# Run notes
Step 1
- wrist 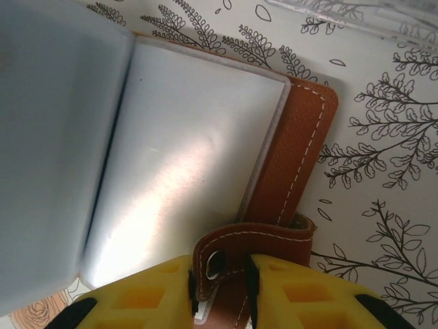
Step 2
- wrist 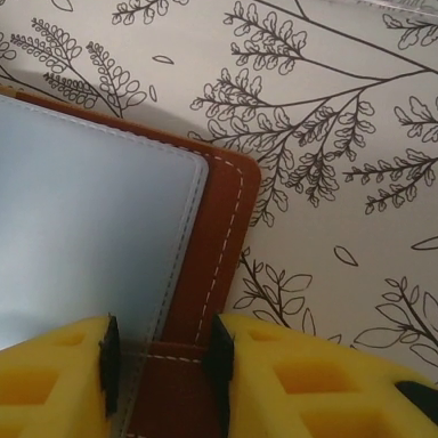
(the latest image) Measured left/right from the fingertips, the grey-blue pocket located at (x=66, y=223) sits 0.9 in left.
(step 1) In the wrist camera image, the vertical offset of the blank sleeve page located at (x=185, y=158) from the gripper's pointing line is 1.5 in up.
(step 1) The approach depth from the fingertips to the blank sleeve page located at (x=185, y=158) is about 0.3 in.
